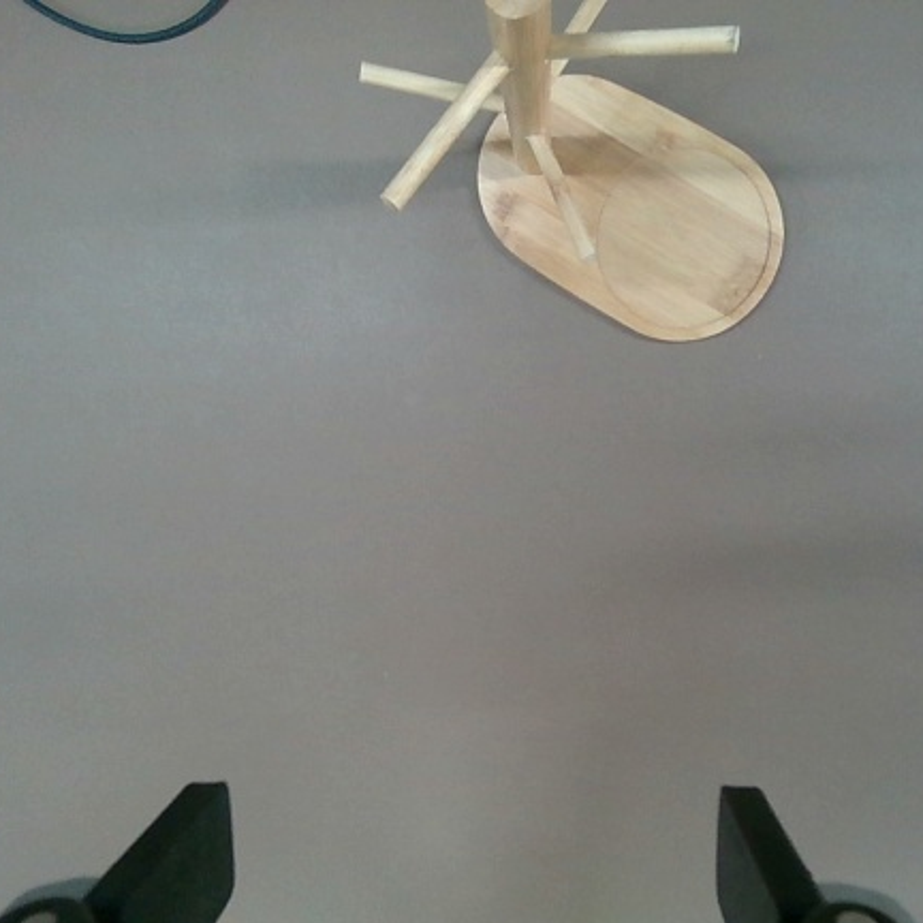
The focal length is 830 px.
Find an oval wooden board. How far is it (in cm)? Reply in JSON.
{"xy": [682, 218], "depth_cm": 56.5}
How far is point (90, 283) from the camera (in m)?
0.594
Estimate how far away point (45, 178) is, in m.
0.579
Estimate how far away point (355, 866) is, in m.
0.688
